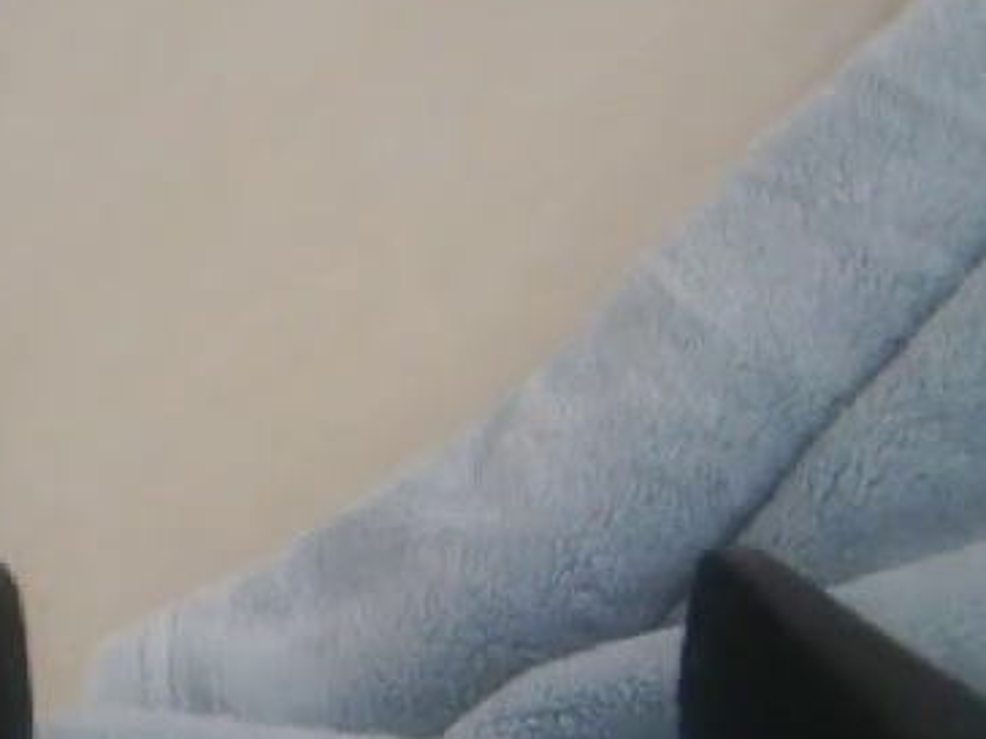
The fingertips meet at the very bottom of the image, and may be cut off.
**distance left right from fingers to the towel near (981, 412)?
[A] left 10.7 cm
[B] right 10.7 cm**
B

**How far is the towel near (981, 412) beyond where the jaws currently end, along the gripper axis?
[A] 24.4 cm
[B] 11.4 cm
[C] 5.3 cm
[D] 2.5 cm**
B

